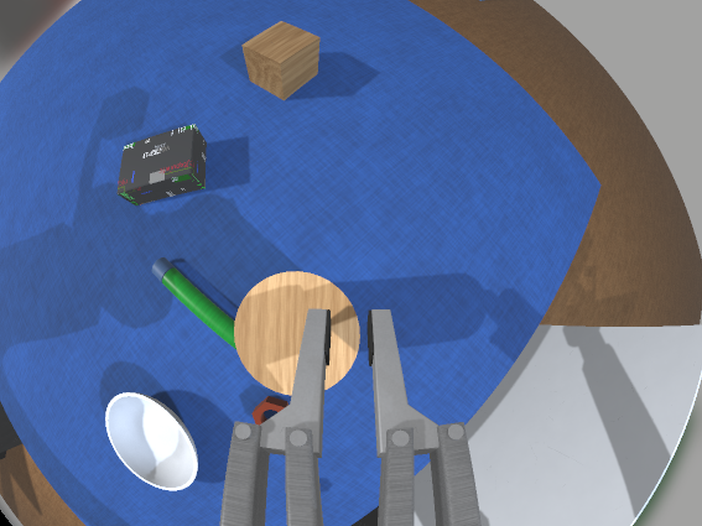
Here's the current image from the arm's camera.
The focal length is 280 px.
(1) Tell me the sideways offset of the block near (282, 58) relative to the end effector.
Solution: The lateral move that lines the hand up with the block near (282, 58) is 53 mm left.
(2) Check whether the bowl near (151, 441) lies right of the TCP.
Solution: no
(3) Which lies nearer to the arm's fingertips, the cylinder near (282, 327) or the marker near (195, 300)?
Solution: The jaws are nearer to one of the cylinder near (282, 327) and the marker near (195, 300), namely the cylinder.
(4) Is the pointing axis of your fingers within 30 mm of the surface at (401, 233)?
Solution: no
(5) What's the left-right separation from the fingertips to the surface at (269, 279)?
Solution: To be in line with the surface at (269, 279), the fingertips should slide 32 mm left.
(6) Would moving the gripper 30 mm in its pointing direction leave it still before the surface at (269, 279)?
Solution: no
